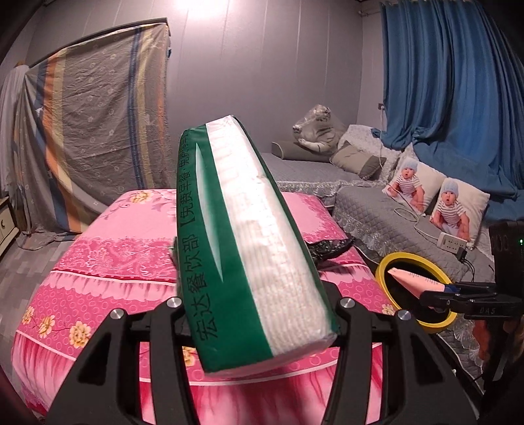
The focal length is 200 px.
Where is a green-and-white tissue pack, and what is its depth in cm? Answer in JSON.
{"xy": [259, 312], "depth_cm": 6.0}
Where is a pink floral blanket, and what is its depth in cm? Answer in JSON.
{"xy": [119, 264], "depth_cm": 32.2}
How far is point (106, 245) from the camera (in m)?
0.360
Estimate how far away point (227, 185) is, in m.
0.095
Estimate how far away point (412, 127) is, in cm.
136.4
